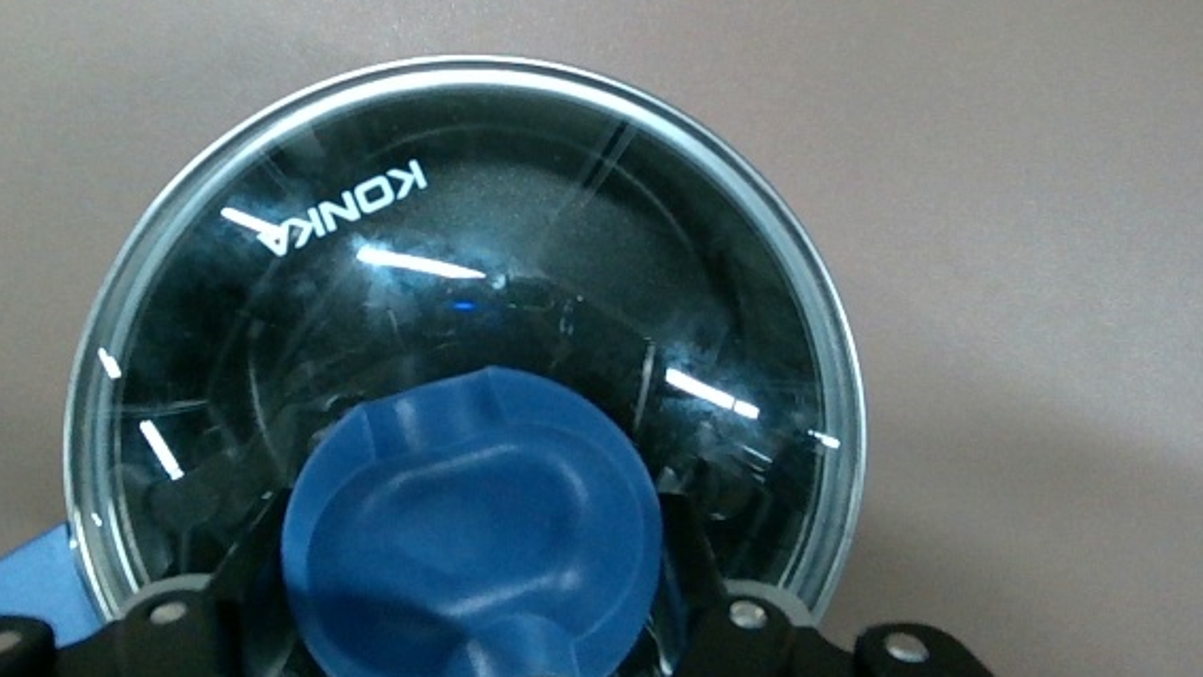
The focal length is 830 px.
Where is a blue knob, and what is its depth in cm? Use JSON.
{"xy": [474, 533], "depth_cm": 12.5}
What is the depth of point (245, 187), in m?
0.166
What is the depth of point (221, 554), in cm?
17.3
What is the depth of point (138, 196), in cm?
25.6
